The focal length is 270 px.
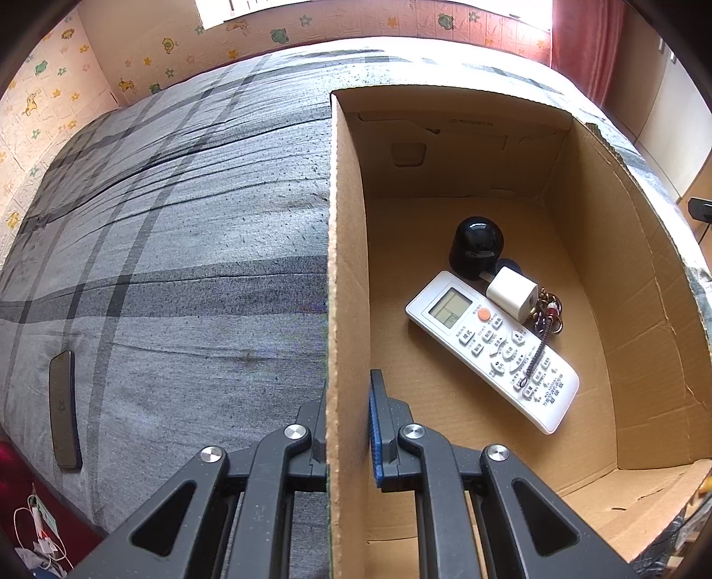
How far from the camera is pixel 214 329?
0.672 feet

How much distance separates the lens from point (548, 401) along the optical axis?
132 millimetres

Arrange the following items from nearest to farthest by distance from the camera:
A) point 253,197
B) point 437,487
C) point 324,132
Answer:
point 437,487
point 253,197
point 324,132

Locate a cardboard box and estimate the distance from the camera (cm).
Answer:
(345, 267), 9.5 cm

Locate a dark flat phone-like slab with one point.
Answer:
(65,410)

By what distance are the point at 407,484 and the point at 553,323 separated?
0.168m

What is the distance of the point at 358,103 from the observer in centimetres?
16.2

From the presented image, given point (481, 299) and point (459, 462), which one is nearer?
point (459, 462)

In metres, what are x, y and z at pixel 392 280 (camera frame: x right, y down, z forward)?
(0.032, -0.021, 0.208)

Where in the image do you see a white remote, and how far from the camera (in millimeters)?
(492,352), 154 millimeters

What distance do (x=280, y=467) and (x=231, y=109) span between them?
23.41 inches

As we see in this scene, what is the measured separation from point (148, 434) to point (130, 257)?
0.219 meters

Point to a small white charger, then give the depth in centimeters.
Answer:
[512, 292], 16.1 centimeters

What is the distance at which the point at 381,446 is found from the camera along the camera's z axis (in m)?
0.076

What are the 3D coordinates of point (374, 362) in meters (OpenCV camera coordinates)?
(0.016, 0.037, 0.183)

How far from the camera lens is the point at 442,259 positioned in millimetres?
212

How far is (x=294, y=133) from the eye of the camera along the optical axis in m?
0.318

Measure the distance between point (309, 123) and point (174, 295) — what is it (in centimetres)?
29.3

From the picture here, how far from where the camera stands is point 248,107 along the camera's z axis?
392 mm

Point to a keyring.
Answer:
[548, 312]

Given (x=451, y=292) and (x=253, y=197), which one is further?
(x=253, y=197)

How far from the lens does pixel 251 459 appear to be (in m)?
0.069
